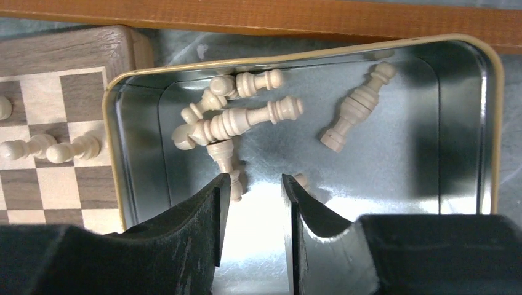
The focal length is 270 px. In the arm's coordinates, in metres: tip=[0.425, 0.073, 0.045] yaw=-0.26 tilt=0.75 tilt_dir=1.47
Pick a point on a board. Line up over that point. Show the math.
Board: at (60, 67)
Going straight down, the gripper lands at: (265, 166)
Error right in the image ≈ -0.130 m
Error up in the image ≈ 0.067 m
Image right, in the arm's axes = (cos(yaw), sin(yaw)) = (cos(-0.26), sin(-0.26)) = (0.966, -0.257)
Image up, in the arm's axes = (-sin(yaw), cos(yaw)) = (0.257, 0.966)
Move = error right · image right + error up · image up = -0.130 · (0.966, -0.257) + 0.067 · (0.257, 0.966) = (-0.108, 0.098) m
Target = tip + move = (0.425, 0.073) + (-0.108, 0.098) = (0.317, 0.171) m
Length of the move = √((-0.108)² + 0.098²) = 0.146 m
Already lined up (within 0.02 m)? 0.146 ≥ 0.02, so no
